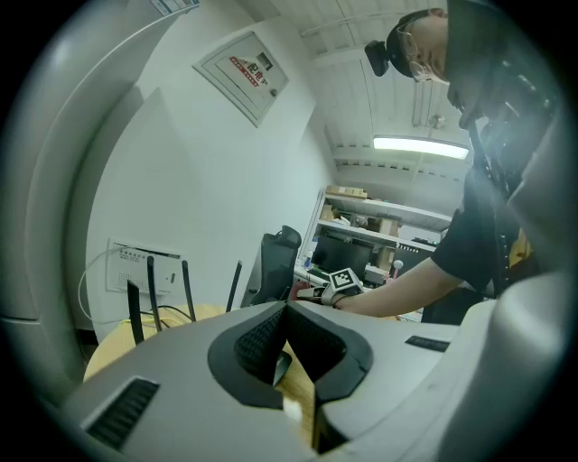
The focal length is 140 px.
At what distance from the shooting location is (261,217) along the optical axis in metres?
0.90

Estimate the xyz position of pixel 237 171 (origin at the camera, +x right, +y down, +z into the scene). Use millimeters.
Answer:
(-272, -321, 668)

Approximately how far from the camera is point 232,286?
31.0cm

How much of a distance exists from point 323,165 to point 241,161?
5.549ft

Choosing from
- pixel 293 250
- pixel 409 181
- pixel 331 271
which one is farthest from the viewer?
pixel 409 181

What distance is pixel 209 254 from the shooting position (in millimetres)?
658

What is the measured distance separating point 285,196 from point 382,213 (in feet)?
5.05

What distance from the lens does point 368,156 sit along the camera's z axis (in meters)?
1.92

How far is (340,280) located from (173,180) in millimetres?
699

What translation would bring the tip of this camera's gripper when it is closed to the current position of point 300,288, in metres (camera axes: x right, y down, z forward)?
(0.033, 0.139, 0.335)

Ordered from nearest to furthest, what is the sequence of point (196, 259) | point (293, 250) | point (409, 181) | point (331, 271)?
1. point (196, 259)
2. point (293, 250)
3. point (331, 271)
4. point (409, 181)

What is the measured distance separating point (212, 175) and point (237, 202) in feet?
0.66

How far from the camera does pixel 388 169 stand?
6.991 ft

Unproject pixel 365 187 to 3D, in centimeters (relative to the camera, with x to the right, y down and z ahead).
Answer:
(152.8, -89.2, 242.7)

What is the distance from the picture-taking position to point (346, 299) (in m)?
0.32

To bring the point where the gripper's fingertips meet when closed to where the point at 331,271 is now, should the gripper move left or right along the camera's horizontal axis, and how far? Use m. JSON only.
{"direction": "right", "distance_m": 0.492}

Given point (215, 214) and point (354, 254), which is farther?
point (354, 254)

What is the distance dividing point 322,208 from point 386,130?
153.1 centimetres

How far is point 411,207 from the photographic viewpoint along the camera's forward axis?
2304mm

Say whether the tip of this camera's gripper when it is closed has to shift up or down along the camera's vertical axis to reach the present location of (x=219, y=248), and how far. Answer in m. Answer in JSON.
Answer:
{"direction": "down", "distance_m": 0.037}

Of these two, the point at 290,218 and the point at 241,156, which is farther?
the point at 290,218

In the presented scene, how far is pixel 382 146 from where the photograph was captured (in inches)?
52.03

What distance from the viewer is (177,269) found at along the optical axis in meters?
0.50

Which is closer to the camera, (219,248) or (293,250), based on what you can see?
(219,248)

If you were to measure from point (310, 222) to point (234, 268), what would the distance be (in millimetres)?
1427

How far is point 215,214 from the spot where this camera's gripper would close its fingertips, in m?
0.66

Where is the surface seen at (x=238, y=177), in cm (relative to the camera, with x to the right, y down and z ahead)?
(-26.6, -29.7, 68.6)
